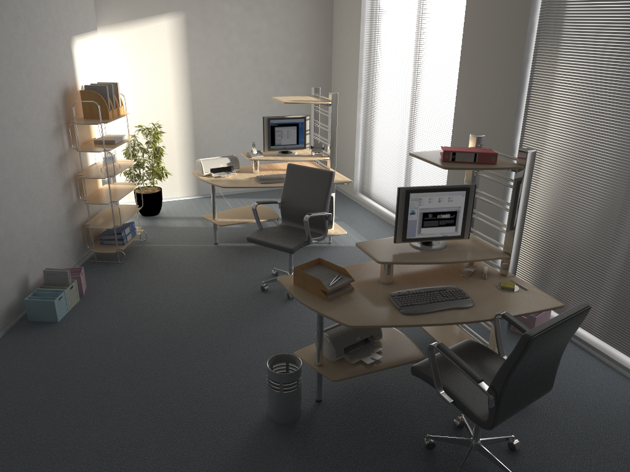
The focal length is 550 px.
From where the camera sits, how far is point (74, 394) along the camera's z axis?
3517 millimetres

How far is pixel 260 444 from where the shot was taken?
3133 millimetres

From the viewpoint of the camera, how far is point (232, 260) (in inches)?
216

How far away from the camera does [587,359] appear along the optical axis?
13.0ft

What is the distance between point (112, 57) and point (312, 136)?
2.53 metres

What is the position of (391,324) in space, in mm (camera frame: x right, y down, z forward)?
(419, 483, 2983)

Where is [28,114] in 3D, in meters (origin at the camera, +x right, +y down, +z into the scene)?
(-2.32, -0.98, 4.42)

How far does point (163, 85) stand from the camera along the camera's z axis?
22.1 ft

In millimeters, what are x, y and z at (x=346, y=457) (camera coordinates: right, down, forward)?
(174, 1240, 3050)

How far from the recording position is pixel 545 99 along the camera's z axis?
424 cm

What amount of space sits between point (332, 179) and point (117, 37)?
3452 millimetres

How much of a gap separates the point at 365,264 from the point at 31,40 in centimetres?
326

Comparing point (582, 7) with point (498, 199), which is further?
point (582, 7)

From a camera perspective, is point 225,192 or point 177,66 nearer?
point 177,66

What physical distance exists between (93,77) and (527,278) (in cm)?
458

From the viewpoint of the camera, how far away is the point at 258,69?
23.4ft

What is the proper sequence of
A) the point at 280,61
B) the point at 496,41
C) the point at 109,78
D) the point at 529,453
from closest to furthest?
the point at 529,453
the point at 496,41
the point at 109,78
the point at 280,61

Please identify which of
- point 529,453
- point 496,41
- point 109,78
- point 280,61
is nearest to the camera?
point 529,453

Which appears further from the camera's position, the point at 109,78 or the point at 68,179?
the point at 109,78

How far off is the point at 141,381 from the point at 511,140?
11.2 ft

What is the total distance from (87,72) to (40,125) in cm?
104

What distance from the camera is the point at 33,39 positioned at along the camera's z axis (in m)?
4.45

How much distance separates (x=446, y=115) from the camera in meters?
5.39
